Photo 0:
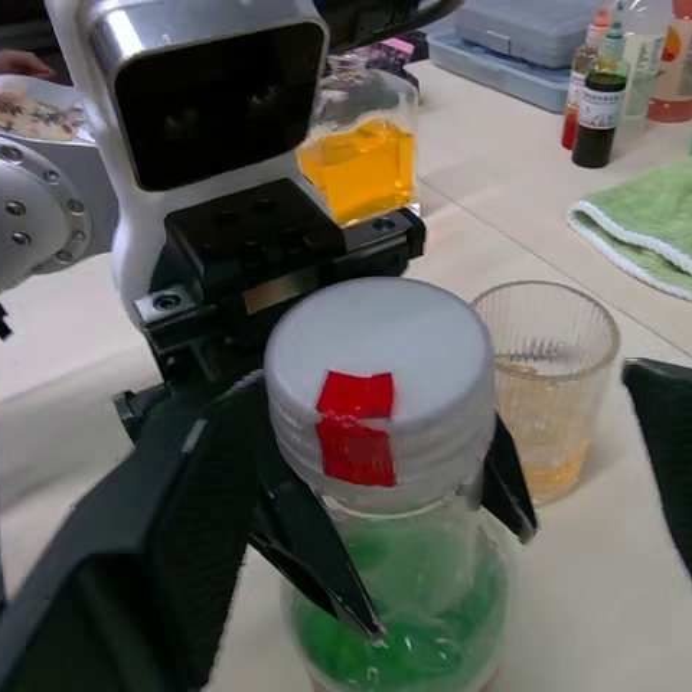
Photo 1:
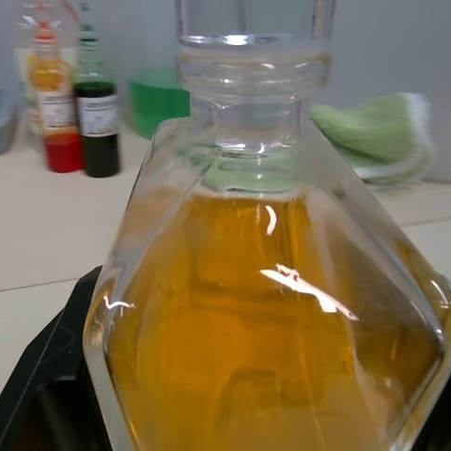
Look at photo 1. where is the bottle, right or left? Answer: left
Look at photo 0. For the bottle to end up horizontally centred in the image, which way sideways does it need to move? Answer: left
